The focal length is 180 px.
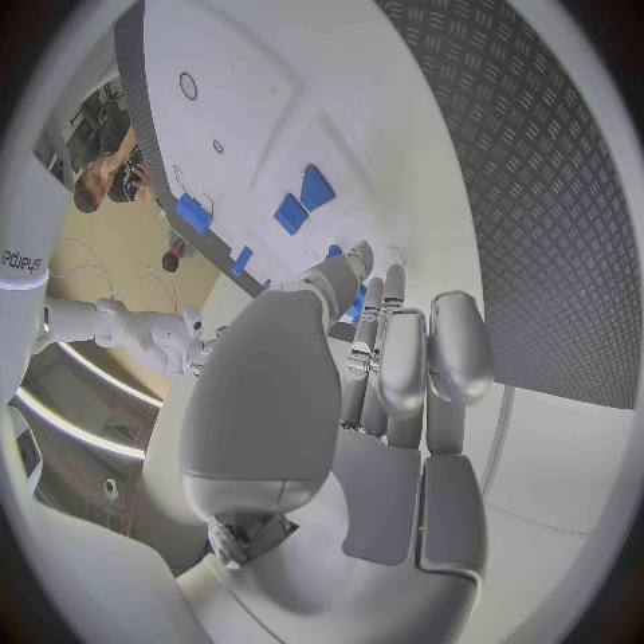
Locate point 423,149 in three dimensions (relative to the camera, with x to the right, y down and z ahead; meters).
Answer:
(0.049, -0.070, 0.069)

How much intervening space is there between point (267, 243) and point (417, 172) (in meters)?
0.212

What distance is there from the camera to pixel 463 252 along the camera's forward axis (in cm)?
10.2

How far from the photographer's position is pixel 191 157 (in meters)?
0.145

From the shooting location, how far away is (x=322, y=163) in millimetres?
100

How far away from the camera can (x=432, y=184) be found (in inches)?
3.15

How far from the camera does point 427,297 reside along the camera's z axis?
0.162 meters

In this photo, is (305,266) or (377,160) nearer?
(377,160)

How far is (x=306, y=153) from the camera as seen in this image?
9.9cm

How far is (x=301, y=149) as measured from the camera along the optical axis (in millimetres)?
98

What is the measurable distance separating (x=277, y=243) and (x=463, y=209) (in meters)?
0.211

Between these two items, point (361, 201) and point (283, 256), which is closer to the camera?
point (361, 201)

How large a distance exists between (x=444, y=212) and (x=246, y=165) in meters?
0.157

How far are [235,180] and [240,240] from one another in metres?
0.141

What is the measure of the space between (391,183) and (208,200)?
0.673ft

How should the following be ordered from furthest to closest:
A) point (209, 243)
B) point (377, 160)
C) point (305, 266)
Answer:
point (209, 243) → point (305, 266) → point (377, 160)

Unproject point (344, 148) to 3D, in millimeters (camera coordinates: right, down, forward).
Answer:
(11, -82, 88)

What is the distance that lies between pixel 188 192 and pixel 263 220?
0.153m

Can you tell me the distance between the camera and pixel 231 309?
5.408 feet

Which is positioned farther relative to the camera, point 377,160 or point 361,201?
point 361,201

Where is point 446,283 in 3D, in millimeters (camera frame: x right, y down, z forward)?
(102, -27, 134)

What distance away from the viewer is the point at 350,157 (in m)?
0.091

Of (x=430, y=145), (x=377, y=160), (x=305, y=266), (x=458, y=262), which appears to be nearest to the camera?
(x=430, y=145)
